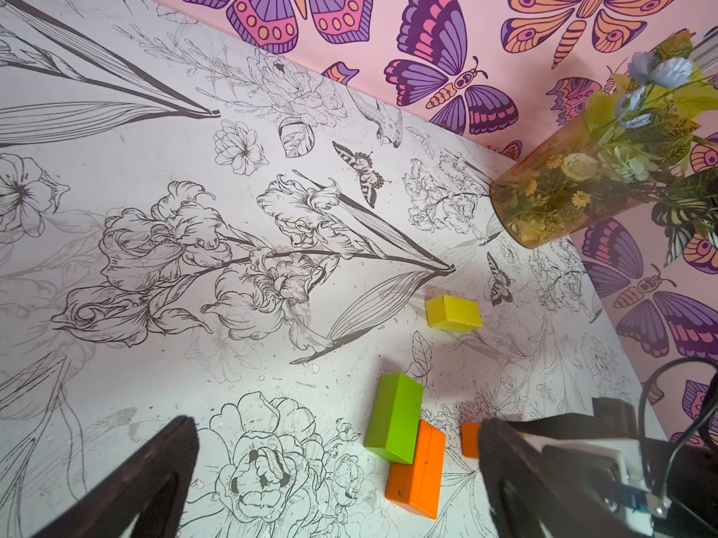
> Guess how far the surface at x=239, y=31 is from the lens.
Close to 38.5 cm.
> Depth reading at the surface at x=96, y=189?
21.5 cm from the camera.
> Which is closest to the camera between the surface at x=153, y=249 and the surface at x=356, y=29?
The surface at x=153, y=249 is closer to the camera.
